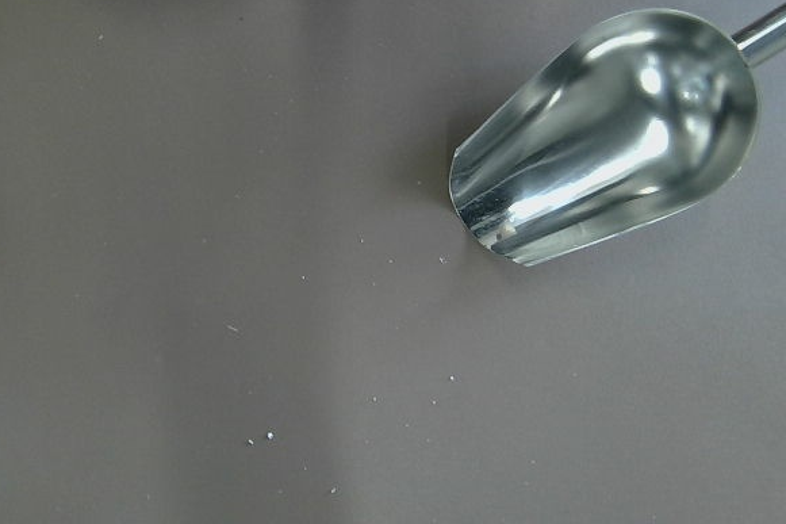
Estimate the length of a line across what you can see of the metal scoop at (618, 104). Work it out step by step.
Physical size ≈ 10.1 cm
Endpoints: (591, 28), (660, 218)
Size in the image = √((660 − 591)² + (218 − 28)²) = 202 px
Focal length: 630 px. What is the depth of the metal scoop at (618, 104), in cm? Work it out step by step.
Depth = focal length × physical size ÷ size in the image = 630 × 10.1 ÷ 202 = 31.5 cm
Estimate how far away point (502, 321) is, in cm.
33.5
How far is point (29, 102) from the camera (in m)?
0.34
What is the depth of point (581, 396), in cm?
33.3
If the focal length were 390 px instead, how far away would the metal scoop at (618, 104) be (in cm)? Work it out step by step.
Depth = focal length × physical size ÷ size in the image = 390 × 10.1 ÷ 202 = 19.5 cm
